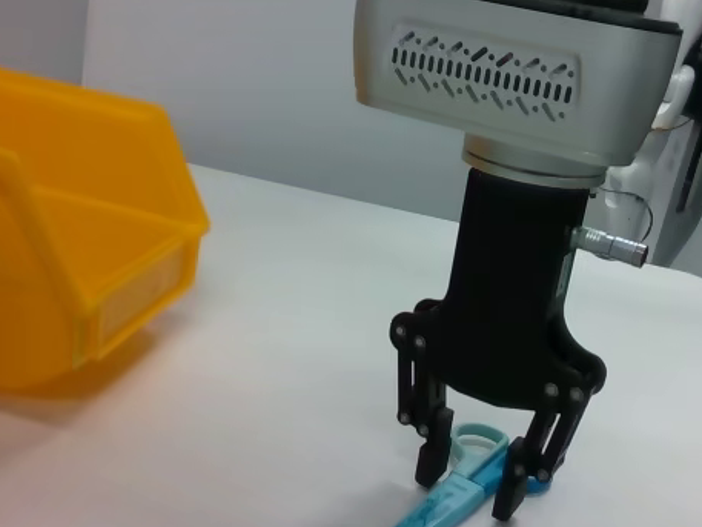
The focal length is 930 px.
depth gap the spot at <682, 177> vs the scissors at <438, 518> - 62.7 inches.
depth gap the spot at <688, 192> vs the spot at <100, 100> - 58.5 inches.
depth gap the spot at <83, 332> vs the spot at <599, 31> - 5.4 inches.
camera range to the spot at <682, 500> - 18.0 inches.
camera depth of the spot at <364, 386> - 20.2 inches.
